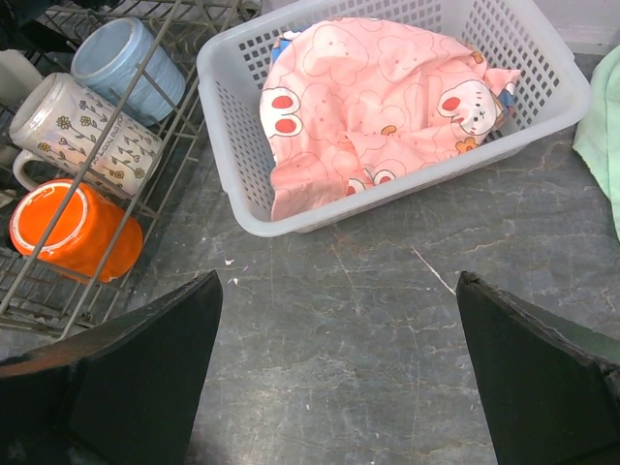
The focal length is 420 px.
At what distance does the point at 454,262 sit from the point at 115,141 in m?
0.380

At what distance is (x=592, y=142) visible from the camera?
0.428 metres

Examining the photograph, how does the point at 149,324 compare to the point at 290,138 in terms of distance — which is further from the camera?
the point at 290,138

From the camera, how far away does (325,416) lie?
409mm

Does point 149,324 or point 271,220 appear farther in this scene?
point 271,220

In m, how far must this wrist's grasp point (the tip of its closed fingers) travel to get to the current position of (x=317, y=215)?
0.229

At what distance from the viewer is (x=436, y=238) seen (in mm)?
448

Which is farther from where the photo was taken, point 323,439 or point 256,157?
point 256,157

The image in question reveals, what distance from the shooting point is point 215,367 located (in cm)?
45.3

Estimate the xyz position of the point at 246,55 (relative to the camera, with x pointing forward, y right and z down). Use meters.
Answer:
(0.505, -0.074, -0.210)

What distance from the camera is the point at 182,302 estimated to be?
116 millimetres

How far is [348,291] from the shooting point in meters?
0.450

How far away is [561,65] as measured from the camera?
378 millimetres

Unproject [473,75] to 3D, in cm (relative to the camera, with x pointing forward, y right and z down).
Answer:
(43.7, 17.6, -16.9)

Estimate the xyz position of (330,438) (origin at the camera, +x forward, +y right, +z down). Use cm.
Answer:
(40.1, 2.1, 19.9)

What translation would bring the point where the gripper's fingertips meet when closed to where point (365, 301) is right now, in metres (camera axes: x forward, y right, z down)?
(0.292, 0.049, 0.056)

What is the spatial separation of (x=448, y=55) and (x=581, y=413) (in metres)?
0.444

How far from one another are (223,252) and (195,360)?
38.2 cm

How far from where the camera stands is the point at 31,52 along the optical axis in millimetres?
583

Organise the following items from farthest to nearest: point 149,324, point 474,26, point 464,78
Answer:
point 474,26 → point 464,78 → point 149,324

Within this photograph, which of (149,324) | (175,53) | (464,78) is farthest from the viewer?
(175,53)

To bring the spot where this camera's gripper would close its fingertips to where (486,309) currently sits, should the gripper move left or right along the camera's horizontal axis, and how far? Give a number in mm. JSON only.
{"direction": "right", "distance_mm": 40}

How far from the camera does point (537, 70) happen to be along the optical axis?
16.17 inches

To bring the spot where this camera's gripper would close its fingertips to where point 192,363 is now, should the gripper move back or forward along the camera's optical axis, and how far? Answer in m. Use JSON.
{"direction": "back", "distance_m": 0.026}

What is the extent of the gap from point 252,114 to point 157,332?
0.463 metres

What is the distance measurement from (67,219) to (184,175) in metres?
0.173

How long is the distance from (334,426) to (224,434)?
0.370 feet
